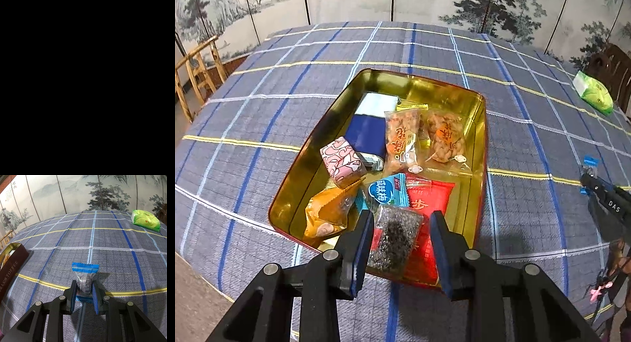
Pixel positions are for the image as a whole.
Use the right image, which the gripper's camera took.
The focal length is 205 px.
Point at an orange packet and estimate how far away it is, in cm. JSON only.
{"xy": [327, 214], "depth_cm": 17.1}
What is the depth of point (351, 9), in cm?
85.9
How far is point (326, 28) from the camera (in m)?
0.483
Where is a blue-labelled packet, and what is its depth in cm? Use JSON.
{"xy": [387, 191], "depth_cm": 18.7}
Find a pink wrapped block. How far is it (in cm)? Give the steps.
Position in the image: (341, 166)
Endpoints: (328, 171), (356, 153)
Size in the image = √((356 - 328)² + (171 - 153)²) = 33 px
True size ≈ 3.2 cm
Distance = focal length × true size / size in the image = 205 × 3.2 / 33 = 19.9 cm
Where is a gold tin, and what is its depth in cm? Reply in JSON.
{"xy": [482, 138], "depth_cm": 21.5}
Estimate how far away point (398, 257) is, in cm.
14.5
